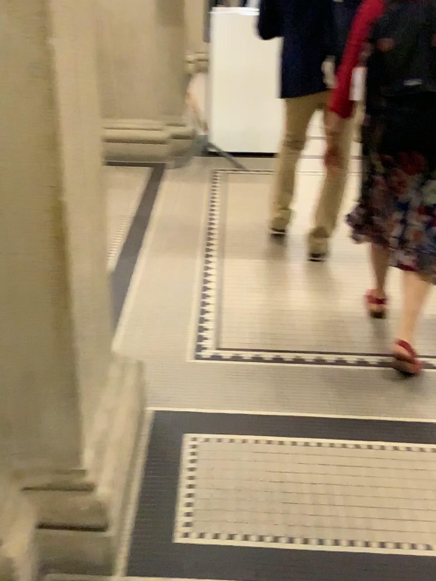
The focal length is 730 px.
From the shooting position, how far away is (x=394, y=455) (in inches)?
91.7

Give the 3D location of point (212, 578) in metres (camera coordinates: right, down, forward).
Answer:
(-0.01, 0.73, 1.85)

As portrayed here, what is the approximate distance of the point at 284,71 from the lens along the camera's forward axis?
343 cm

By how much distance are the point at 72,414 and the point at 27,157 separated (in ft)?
2.09

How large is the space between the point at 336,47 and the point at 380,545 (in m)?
2.10

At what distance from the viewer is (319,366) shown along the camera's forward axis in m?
2.80

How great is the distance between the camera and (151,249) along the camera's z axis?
12.5ft

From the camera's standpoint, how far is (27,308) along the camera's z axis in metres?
1.63

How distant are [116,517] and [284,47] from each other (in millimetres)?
2345

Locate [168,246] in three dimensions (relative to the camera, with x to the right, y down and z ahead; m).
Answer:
(-0.27, -0.23, 3.87)

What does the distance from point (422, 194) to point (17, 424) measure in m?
1.59

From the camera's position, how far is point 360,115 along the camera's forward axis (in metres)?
2.54

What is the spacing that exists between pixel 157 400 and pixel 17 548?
0.96 meters

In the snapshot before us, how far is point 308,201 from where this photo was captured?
12.5 feet

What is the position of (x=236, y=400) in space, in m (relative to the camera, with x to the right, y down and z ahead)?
(0.07, 0.39, 2.57)

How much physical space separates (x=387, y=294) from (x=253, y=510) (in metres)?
1.53

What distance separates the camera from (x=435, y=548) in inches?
77.2

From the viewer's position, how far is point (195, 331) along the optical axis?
3.01m
